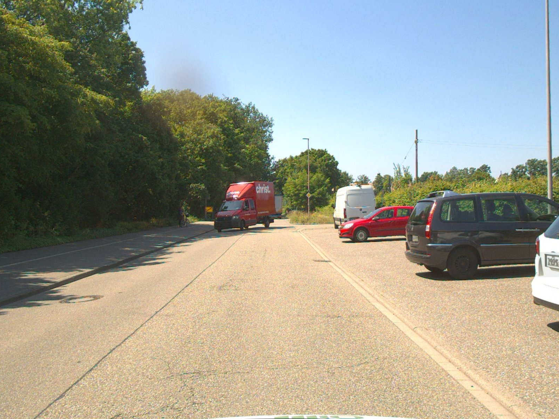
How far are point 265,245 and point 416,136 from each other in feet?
109

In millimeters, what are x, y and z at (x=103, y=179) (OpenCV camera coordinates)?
(-10281, -1651, 33073)

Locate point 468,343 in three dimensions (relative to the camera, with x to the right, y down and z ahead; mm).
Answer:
(2127, 1437, 6318)

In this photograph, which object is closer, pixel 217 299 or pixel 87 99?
pixel 217 299

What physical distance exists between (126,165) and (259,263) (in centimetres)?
2595

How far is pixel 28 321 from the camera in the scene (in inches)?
331

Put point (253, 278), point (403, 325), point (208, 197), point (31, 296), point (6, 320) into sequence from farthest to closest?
point (208, 197) > point (253, 278) > point (31, 296) > point (6, 320) > point (403, 325)

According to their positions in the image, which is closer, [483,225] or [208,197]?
[483,225]

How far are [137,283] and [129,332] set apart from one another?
5296 millimetres

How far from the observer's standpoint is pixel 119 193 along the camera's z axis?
3765 centimetres

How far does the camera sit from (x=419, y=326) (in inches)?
290

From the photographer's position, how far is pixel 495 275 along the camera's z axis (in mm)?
11997

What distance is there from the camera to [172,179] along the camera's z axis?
149 feet

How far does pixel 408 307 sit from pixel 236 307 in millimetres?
2705

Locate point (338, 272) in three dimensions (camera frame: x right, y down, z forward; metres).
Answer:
(1.47, 1.49, 14.01)

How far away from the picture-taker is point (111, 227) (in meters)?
35.2

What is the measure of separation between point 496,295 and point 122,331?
19.8 feet

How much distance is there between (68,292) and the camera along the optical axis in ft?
38.2

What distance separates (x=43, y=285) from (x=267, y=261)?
20.8 feet

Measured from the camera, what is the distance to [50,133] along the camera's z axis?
23.6 meters

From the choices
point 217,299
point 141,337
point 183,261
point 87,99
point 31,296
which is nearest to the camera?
point 141,337

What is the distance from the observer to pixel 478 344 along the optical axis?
20.1 ft

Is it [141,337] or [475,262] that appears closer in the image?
[141,337]
